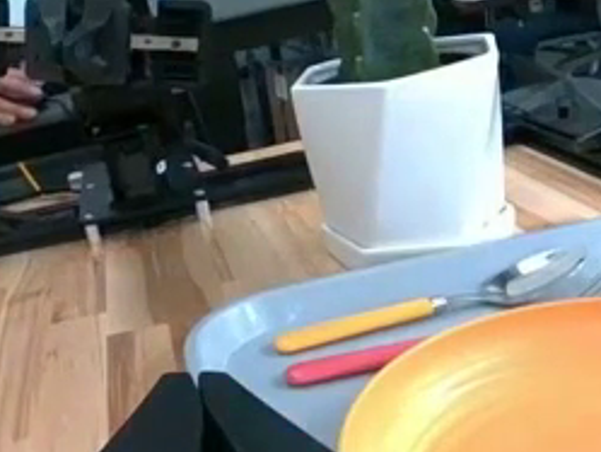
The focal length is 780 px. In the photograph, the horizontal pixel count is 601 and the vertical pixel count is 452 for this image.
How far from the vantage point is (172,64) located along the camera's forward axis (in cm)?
58.9

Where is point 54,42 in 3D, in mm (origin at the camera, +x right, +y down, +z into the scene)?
(-175, -132, 541)

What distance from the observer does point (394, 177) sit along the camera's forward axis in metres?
0.537

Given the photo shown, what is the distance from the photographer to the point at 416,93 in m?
0.511

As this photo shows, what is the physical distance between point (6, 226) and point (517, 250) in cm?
47.2

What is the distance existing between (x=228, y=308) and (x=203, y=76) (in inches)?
7.68

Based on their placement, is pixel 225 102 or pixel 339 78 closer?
pixel 339 78

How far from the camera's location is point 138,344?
52.2 cm

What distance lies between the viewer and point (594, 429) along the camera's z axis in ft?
1.274

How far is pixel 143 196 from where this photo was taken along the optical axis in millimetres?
749

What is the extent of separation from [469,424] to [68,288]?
0.360 m

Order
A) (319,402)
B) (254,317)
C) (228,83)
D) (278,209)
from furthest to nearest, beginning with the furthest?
(228,83)
(278,209)
(254,317)
(319,402)

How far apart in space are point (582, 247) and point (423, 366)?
0.646 ft

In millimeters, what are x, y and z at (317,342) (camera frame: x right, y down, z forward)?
(8, 70, 484)

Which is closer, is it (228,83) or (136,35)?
(136,35)

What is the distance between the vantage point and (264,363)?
0.473 m

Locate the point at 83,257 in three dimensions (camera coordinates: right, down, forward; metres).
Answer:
(-0.198, 0.028, 0.691)

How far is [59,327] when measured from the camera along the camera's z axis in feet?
1.842

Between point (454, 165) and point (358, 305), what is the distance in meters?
0.110

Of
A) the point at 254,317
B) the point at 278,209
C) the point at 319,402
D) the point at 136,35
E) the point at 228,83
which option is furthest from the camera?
the point at 228,83

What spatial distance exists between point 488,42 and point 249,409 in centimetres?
51.3

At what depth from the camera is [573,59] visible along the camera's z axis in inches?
149.06
